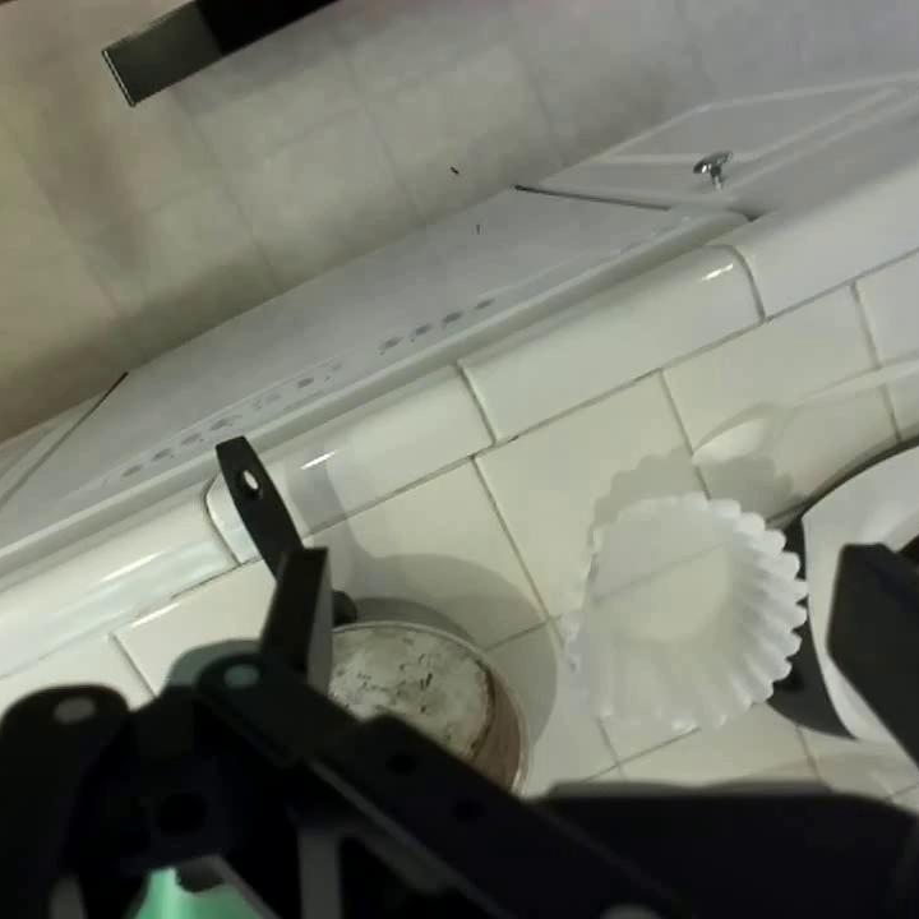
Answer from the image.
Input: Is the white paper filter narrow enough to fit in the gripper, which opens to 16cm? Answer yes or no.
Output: yes
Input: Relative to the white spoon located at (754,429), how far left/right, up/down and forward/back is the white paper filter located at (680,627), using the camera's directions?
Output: 3.1cm to the left / 11.4cm down / 3.2cm forward
